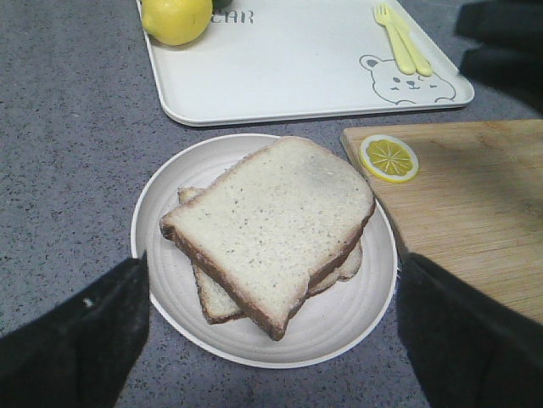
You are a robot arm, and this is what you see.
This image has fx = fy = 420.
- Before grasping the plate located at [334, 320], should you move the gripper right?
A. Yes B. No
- A.
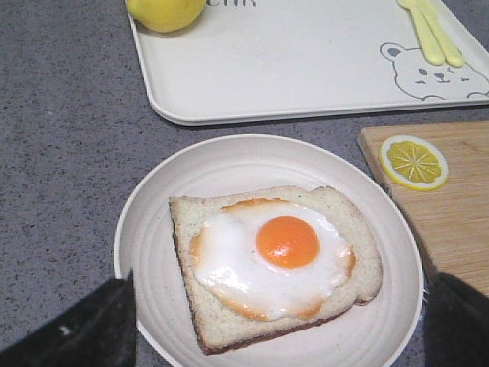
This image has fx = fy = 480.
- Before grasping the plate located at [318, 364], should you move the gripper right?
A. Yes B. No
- A.
